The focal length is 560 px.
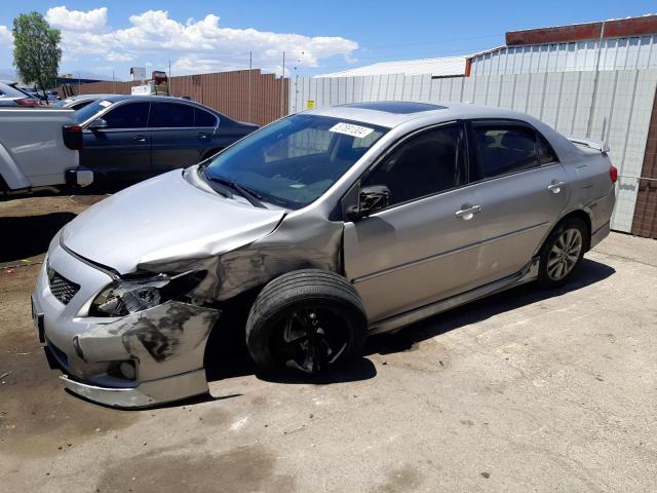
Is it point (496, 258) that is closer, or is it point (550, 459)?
point (550, 459)

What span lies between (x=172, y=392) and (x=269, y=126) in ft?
8.28

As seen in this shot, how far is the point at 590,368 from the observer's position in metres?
3.84

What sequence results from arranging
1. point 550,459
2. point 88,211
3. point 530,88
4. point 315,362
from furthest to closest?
point 530,88
point 88,211
point 315,362
point 550,459

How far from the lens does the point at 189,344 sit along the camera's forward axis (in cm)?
311

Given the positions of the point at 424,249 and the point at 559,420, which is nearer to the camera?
the point at 559,420

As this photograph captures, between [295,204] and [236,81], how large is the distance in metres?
14.5

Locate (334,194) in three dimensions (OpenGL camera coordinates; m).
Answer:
(0.04, 0.33, -3.59)

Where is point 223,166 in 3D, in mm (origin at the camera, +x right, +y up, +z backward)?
(-827, 625, -4406)

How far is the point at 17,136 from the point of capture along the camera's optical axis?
5941 mm

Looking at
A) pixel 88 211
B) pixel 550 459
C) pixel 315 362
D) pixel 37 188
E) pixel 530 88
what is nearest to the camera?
pixel 550 459

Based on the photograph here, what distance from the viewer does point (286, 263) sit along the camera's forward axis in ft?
11.2

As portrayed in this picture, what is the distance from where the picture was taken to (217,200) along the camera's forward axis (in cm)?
370

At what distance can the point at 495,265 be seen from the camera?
4441 millimetres

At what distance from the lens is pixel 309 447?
9.52ft

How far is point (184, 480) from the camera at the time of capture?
2639 mm

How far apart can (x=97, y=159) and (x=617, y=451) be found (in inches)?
312

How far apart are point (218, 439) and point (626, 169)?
642 centimetres

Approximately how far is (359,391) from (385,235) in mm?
1013

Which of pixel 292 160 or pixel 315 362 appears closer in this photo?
pixel 315 362

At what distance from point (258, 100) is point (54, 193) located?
31.9ft

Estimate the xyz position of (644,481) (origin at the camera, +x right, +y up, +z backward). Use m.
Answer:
(1.53, -1.13, -2.71)

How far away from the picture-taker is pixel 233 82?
17.3 metres
